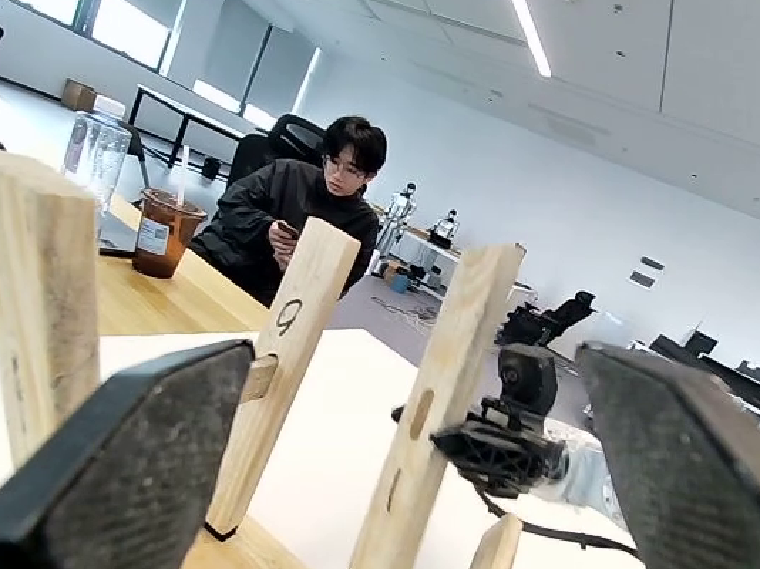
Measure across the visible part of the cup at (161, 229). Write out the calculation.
Physical span ≈ 12.4 cm
Opposite edges: (142, 271), (176, 199)
Span in pixels = √((176 − 142)² + (271 − 199)²) = 80 px
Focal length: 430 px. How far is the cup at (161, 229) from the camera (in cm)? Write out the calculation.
Distance = focal length × physical span / span in pixels = 430 × 12.4 / 80 = 66.7 cm
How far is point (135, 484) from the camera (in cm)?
5.7
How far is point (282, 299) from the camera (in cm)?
26.1
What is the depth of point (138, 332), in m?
0.527
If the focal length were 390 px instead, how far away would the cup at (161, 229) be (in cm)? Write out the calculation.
Distance = focal length × physical span / span in pixels = 390 × 12.4 / 80 = 60.5 cm
